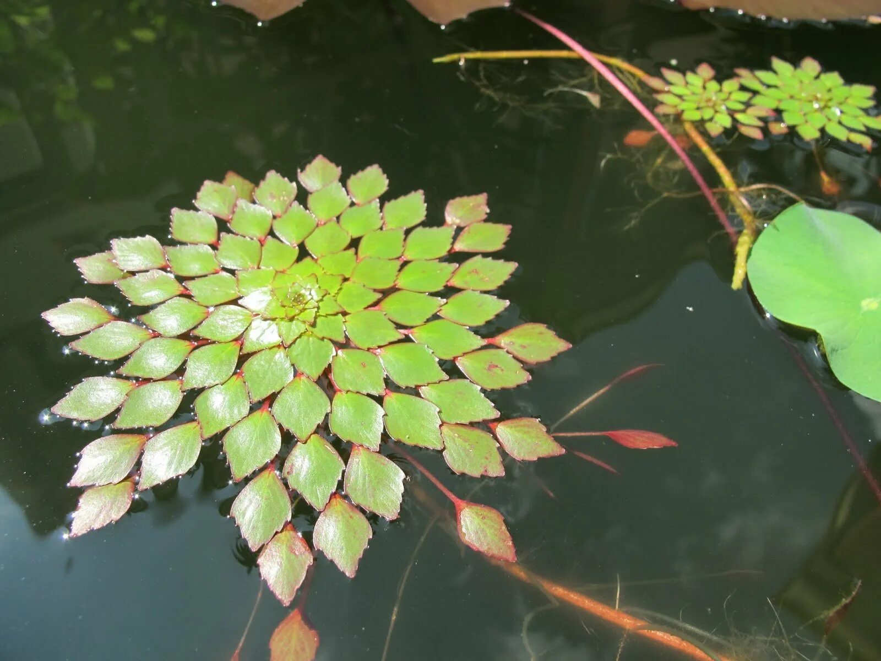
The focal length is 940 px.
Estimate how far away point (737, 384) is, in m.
0.270
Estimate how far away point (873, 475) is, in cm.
25.4
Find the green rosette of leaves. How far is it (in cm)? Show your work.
Pixel: (304, 361)
Edge pixels: (54, 406), (565, 343)
Apparent size = sqrt((565 - 54)^2 + (406 - 343)^2) = 515 px
Physical size ≈ 14.3 cm
Distance = focal length * physical size / apparent size = 940 * 14.3 / 515 = 26.1 cm
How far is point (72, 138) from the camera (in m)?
0.323
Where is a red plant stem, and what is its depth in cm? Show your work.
Pixel: (643, 113)
Edge pixels: (518, 9), (737, 242)
Apparent size = sqrt((737 - 518)^2 + (242 - 9)^2) = 320 px
Physical size ≈ 11.6 cm
Distance = focal length * physical size / apparent size = 940 * 11.6 / 320 = 34.1 cm
